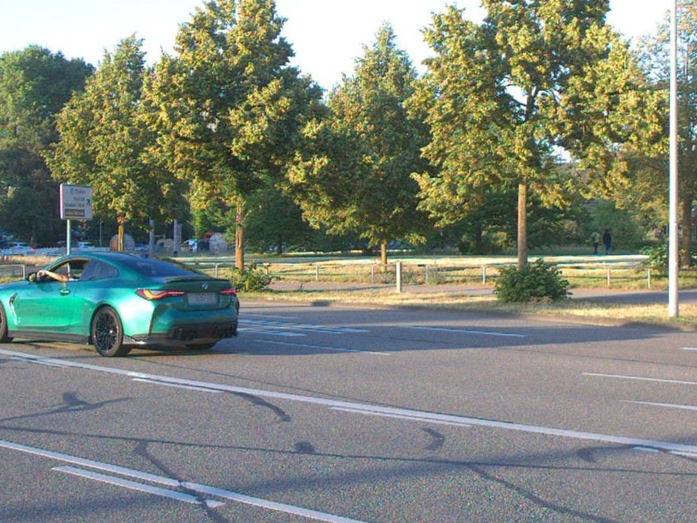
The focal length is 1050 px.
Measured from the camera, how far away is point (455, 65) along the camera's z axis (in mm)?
25211

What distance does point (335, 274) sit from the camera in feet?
139

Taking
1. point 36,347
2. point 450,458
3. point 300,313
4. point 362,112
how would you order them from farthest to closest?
point 362,112 → point 300,313 → point 36,347 → point 450,458

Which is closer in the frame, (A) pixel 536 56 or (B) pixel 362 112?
(A) pixel 536 56

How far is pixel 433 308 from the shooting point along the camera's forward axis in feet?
85.8

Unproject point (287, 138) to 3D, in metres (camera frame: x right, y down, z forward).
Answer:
(-1.94, -3.65, 32.79)

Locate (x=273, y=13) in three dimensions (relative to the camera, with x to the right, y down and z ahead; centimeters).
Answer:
(-240, -750, 3314)

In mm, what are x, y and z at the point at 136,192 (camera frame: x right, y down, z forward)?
(-8915, -2749, 43839)

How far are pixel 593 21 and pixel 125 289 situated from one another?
16476mm

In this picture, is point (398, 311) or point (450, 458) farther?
point (398, 311)

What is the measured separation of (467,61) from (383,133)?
1372 centimetres

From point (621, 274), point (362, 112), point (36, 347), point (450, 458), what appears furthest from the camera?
point (362, 112)

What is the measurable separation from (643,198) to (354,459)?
85.5ft

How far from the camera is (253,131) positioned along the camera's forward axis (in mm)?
30943

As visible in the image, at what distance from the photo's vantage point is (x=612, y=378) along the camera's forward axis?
41.6ft

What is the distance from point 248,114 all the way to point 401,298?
7.09 m

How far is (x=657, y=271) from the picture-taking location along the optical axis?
34.2 metres

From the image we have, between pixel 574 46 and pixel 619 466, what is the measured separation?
64.7 ft

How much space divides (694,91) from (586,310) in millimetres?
10637

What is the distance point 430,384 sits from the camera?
1189 centimetres

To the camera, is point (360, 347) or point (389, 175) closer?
point (360, 347)

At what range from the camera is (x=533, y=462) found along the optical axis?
7.69 meters

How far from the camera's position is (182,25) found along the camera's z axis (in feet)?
109
